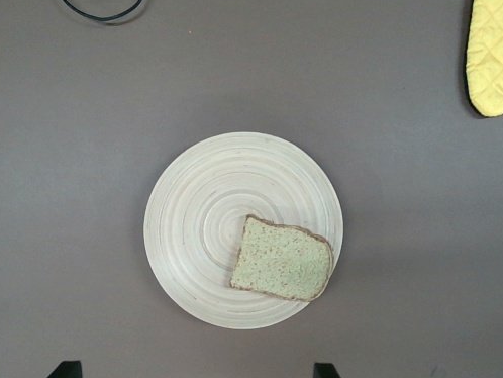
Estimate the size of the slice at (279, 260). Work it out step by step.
Real span ~ 14.1 cm
Edge pixels: (239, 250), (330, 273)
Span in the image = sqrt((330 - 239)**2 + (273 - 250)**2) = 94 px
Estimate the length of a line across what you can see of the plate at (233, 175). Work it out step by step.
Real span ~ 30.6 cm
Edge pixels: (184, 310), (298, 148)
Span in the image = sqrt((298 - 184)**2 + (310 - 148)**2) = 198 px
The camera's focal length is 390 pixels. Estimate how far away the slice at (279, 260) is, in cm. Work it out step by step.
Distance from the camera = focal length * real span / span in the image = 390 * 14.1 / 94 = 58.5 cm
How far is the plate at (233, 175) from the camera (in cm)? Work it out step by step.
Distance from the camera = focal length * real span / span in the image = 390 * 30.6 / 198 = 60.3 cm
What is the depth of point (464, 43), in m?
0.597
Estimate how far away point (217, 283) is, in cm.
63.0
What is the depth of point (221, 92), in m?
0.613
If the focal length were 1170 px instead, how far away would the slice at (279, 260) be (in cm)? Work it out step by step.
Distance from the camera = focal length * real span / span in the image = 1170 * 14.1 / 94 = 175.5 cm
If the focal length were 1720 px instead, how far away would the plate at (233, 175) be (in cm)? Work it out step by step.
Distance from the camera = focal length * real span / span in the image = 1720 * 30.6 / 198 = 265.8 cm
